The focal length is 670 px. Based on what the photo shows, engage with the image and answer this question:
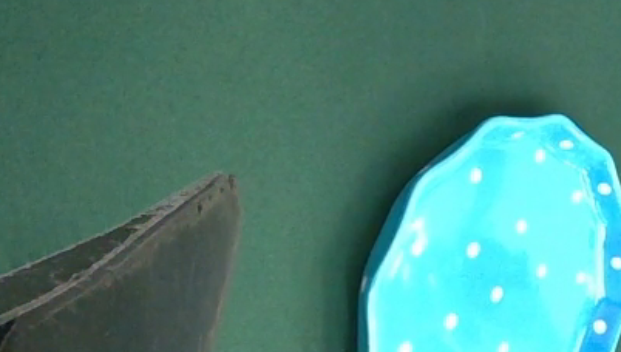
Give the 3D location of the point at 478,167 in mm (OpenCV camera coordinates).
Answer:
(85, -4, 332)

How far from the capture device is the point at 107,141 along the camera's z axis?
25.3 cm

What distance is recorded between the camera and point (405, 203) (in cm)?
29.8

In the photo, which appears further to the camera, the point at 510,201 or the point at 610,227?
the point at 610,227

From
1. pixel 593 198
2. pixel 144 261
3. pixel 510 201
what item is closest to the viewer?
pixel 144 261

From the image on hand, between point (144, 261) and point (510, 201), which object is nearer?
point (144, 261)

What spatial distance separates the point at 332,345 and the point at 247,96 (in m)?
0.12

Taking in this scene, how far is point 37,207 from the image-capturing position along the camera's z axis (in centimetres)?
24.6

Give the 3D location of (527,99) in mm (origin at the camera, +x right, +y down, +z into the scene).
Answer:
(119, -41, 352)

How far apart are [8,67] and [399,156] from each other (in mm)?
163

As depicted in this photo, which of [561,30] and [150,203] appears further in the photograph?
[561,30]

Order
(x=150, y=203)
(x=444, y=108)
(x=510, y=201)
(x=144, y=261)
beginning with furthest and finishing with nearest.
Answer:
1. (x=510, y=201)
2. (x=444, y=108)
3. (x=150, y=203)
4. (x=144, y=261)

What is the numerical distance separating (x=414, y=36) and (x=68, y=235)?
0.17 m

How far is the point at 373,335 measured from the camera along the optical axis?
297 mm

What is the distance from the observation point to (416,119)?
12.51 inches

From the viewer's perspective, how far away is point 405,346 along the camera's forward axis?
32.6 centimetres

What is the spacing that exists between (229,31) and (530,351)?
246 mm

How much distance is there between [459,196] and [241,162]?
0.372 ft

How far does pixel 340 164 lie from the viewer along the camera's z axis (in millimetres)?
302

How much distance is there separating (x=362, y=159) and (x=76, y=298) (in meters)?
0.22

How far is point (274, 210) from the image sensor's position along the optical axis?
0.950ft

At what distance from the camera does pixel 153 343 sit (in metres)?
0.11

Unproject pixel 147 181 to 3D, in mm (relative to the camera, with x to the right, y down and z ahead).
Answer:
(-58, 1, 262)
